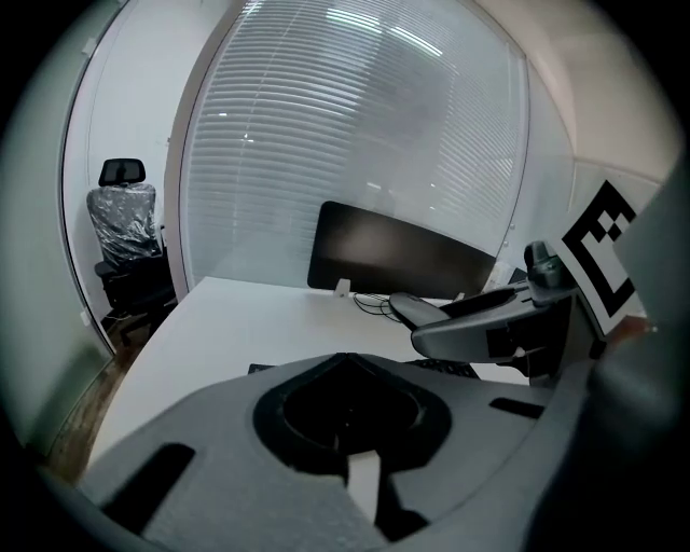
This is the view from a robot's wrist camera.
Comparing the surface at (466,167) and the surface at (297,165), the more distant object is the surface at (466,167).
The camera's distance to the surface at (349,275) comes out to four hundred fifty-nine millimetres.
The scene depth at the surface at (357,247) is four hundred twenty-five millimetres.
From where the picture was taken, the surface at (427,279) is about five hundred thirty-six millimetres away.
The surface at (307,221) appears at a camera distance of four hundred seven millimetres.
